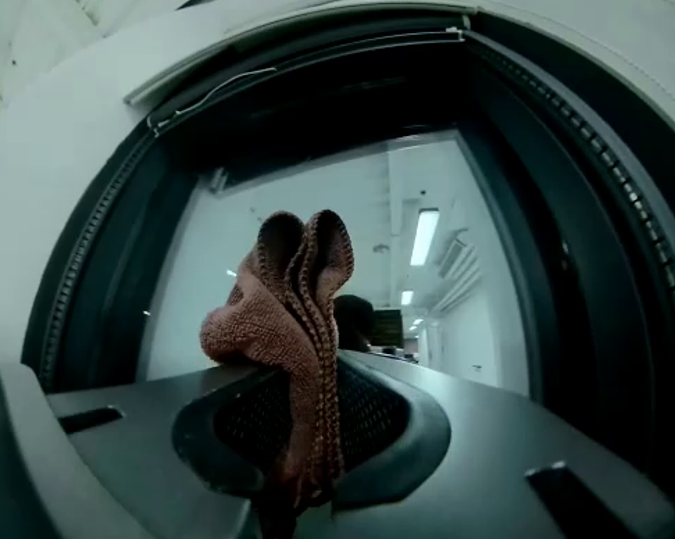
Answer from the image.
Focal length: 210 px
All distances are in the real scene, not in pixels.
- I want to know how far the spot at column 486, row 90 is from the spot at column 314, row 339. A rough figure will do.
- 361 mm
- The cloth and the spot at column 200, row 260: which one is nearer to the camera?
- the cloth
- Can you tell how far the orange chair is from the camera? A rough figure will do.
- No orange chair in view, so I can't say.
